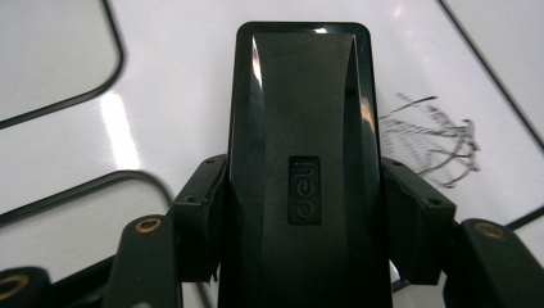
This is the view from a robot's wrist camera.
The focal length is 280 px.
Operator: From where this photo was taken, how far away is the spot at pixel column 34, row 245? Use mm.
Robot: 107
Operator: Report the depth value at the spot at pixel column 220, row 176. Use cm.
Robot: 7.9
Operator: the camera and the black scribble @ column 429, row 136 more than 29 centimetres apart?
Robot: nope
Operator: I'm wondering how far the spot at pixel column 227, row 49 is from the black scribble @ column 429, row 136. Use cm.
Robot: 10.2
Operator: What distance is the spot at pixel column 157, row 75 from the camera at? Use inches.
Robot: 5.0
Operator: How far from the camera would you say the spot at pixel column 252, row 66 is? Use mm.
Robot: 86
